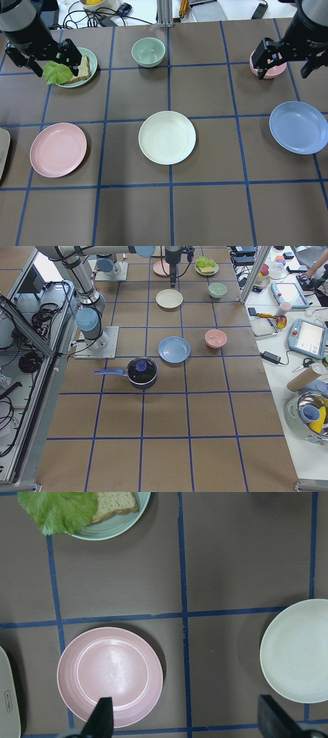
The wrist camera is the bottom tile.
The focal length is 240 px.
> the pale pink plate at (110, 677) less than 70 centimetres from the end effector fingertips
Yes
